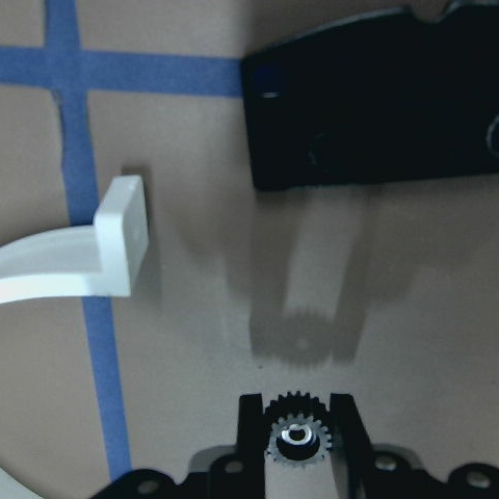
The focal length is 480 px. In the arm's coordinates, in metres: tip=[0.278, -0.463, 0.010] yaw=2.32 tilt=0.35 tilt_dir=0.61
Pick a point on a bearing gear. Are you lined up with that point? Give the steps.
Bearing gear: at (295, 418)
Spot straight below the gripper: (295, 424)
Offset right in the picture: about 0.000 m
Offset up in the picture: about 0.008 m
Picture right, in the arm's axes = (cos(yaw), sin(yaw)) = (cos(2.32), sin(2.32)) = (-0.681, 0.732)
Picture up, in the arm's axes = (-sin(yaw), cos(yaw)) = (-0.732, -0.681)
Move = offset right * picture right + offset up * picture up = 0.000 * (-0.681, 0.732) + 0.008 * (-0.732, -0.681) = (-0.006, -0.005) m
Goal = tip + move = (0.278, -0.463) + (-0.006, -0.005) = (0.272, -0.468) m
Distance to move = sqrt((-0.006)^2 + (-0.005)^2) = 0.008 m
Lined up (within 0.02 m)? 0.008 < 0.02, so yes
